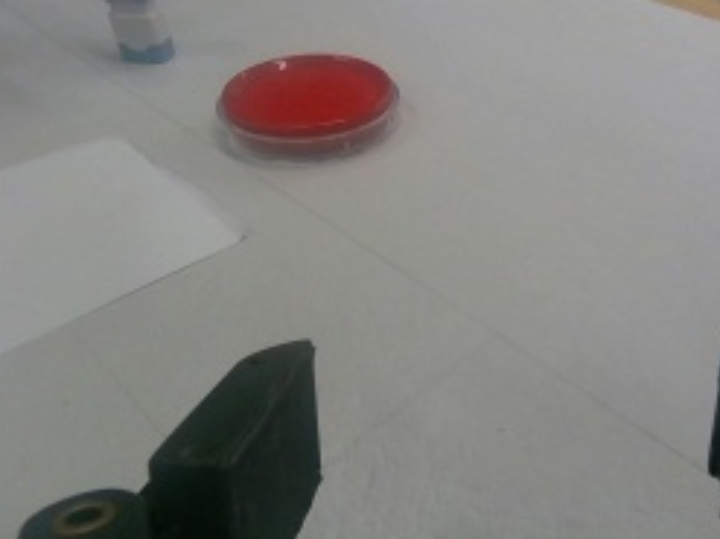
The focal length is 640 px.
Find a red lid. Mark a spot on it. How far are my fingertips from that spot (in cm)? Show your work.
Where the fingertips would meet: pixel (509, 397), depth ≈ 11.2 cm
Red lid: pixel (313, 94), depth ≈ 27.9 cm
Forward = object depth - fingertip depth = 27.9 - 11.2 = 16.7 cm
Right of the fingertips ≈ -7.3 cm
Down from the fingertips ≈ -12.1 cm
Distance = √(forward² + right² + down²) = √(16.7² + (-7.3)² + (-12.1)²) = 21.9 cm
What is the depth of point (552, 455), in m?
0.165
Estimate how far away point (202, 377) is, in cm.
18.3
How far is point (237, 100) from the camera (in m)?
0.274
